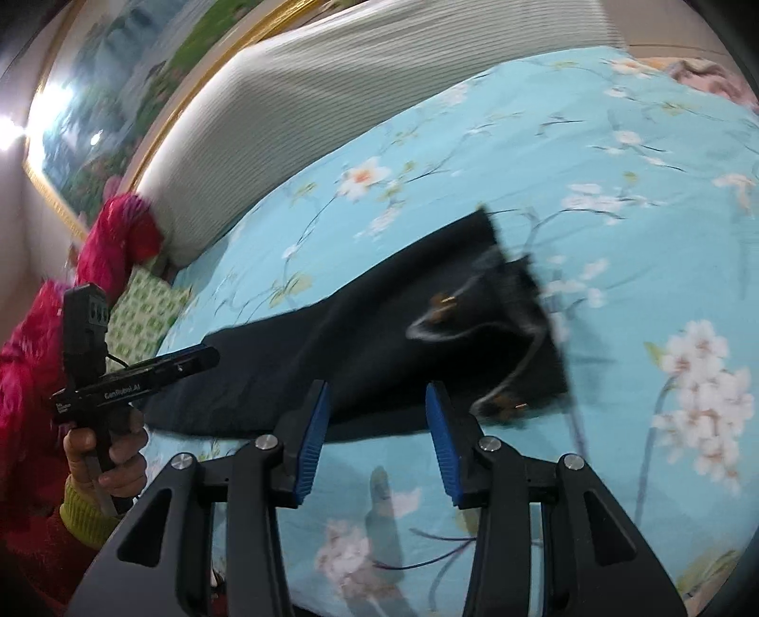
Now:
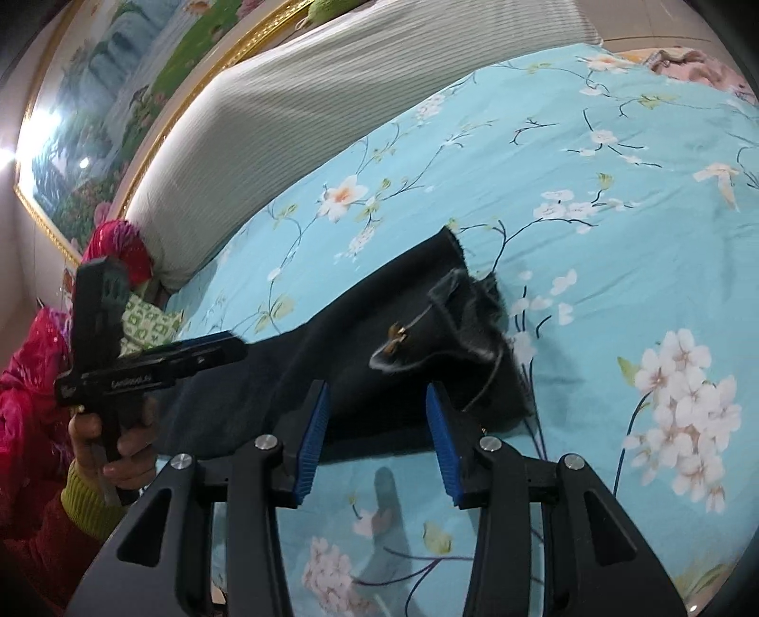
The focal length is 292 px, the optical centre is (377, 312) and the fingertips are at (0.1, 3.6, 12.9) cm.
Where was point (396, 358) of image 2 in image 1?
[441, 328]
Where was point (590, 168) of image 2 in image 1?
[615, 165]
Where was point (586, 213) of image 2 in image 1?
[613, 206]
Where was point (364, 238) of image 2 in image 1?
[386, 218]
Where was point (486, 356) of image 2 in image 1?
[530, 330]
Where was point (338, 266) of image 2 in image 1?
[359, 245]
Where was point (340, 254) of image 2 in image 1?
[360, 233]
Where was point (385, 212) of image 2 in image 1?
[408, 194]
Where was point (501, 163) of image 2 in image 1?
[527, 154]
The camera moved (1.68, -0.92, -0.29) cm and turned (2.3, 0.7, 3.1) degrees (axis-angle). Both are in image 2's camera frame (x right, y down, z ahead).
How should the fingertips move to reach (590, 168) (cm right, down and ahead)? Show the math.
Same point in image 1: (615, 165)
Lens distortion: too large to triangulate
Depth ≈ 16.1 cm
Right of the camera ≈ 16.6 cm
Down from the camera ≈ -11.3 cm
Offset = (right, down, depth) - fingertips = (16.6, -11.3, 16.1) - (0.1, 3.6, 12.9) = (16.5, -14.9, 3.2) cm
Between the fingers? no
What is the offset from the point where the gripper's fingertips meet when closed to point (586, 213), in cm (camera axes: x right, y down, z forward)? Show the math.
Same point in image 1: (613, 206)
Lens distortion: too large to triangulate
Depth ≈ 14.4 cm
Right of the camera ≈ 13.5 cm
Down from the camera ≈ -6.4 cm
Offset = (right, down, depth) - fingertips = (13.5, -6.4, 14.4) - (0.1, 3.6, 12.9) = (13.4, -10.0, 1.5) cm
Between the fingers? no
